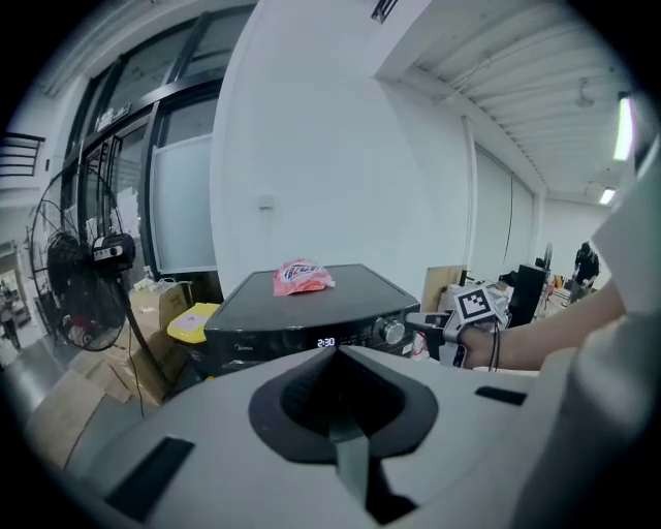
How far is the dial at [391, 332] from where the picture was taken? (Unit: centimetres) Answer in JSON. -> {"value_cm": 37.6}
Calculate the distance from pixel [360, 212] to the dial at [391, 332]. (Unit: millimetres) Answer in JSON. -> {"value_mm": 875}
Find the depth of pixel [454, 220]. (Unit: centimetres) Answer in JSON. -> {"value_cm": 125.6}
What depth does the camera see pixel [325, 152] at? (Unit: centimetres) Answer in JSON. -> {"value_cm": 89.7}
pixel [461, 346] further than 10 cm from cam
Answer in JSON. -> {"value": true}
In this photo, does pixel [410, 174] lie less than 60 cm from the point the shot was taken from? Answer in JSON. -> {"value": false}
